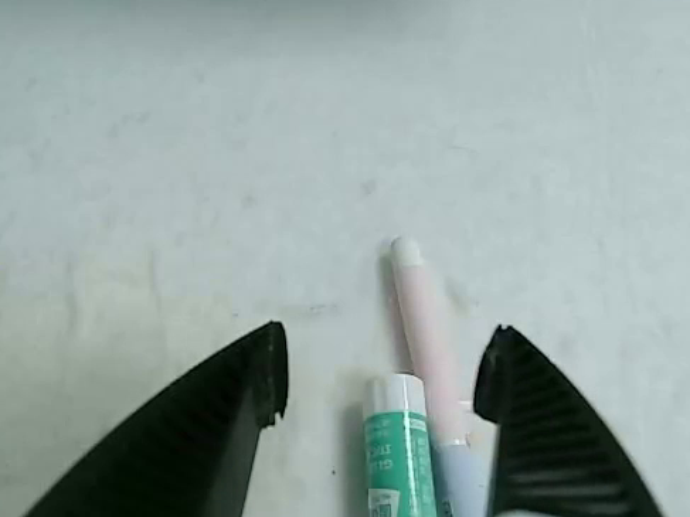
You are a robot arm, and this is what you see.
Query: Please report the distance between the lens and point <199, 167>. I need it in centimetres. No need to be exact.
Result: 34
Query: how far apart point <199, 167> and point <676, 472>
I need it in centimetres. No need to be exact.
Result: 27
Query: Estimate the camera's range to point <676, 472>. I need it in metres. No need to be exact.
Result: 0.27
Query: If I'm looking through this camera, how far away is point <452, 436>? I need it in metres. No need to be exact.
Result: 0.26
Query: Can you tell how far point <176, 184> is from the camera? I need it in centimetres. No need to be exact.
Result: 33
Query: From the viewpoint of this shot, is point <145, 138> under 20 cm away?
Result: no
